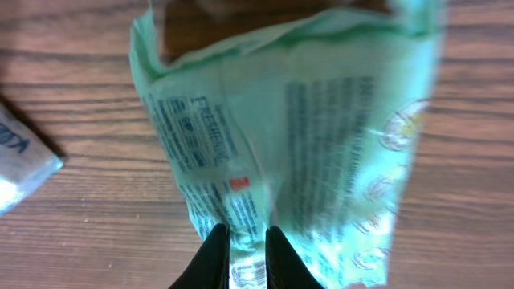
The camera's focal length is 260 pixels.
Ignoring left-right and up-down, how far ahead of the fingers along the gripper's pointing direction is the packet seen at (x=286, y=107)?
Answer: Roughly 0.009 m ahead of the tips.
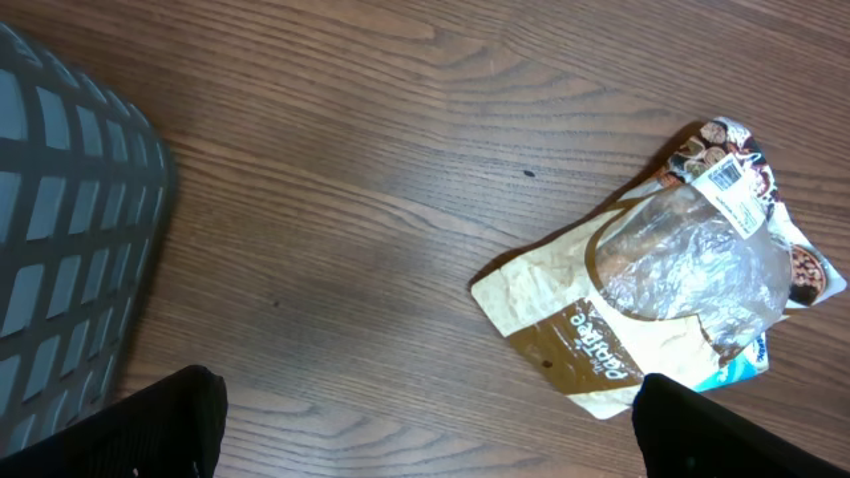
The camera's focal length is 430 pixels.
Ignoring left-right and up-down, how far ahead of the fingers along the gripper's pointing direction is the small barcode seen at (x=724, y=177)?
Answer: Roughly 0.206 m ahead of the tips.
